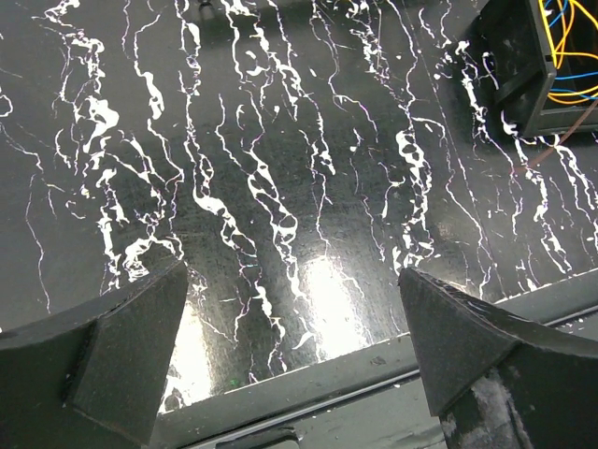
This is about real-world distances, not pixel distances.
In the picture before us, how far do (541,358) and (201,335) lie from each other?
0.311 m

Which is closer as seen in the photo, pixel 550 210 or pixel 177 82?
pixel 177 82

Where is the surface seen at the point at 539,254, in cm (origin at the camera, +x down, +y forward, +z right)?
(2.9, 39.1, 25.9)

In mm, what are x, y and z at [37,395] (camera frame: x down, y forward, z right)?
(29, 62, -45)

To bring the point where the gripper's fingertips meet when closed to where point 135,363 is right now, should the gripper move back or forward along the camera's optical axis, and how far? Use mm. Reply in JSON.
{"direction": "back", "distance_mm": 50}

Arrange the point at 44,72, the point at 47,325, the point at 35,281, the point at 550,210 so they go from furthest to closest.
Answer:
the point at 550,210, the point at 44,72, the point at 35,281, the point at 47,325

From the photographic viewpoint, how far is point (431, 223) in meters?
0.382

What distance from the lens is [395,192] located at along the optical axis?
0.383 m

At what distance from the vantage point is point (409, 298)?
5.53 inches

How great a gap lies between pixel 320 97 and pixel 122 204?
22.9 cm

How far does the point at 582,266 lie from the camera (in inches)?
15.53

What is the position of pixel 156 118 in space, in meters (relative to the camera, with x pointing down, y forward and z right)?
(-0.111, 0.366, -0.145)

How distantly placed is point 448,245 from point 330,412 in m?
0.204

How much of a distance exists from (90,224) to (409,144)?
33.3cm

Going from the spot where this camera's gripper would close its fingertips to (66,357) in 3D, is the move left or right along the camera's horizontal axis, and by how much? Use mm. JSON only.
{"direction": "left", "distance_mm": 43}

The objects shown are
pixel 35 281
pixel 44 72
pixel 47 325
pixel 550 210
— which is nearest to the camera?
pixel 47 325

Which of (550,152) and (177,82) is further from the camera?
(550,152)

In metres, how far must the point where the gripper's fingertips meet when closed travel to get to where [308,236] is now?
0.215

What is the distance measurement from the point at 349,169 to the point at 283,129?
8.1 cm

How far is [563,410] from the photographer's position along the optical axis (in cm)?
6.3

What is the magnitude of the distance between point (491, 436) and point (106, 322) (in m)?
0.094

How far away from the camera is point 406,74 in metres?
0.408

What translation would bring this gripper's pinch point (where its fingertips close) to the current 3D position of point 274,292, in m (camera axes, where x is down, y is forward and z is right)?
(0.043, 0.202, -0.023)

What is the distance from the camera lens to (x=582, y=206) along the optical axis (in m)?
0.407

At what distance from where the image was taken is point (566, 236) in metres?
0.398

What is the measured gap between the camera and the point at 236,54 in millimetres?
388

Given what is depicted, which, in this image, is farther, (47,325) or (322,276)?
(322,276)
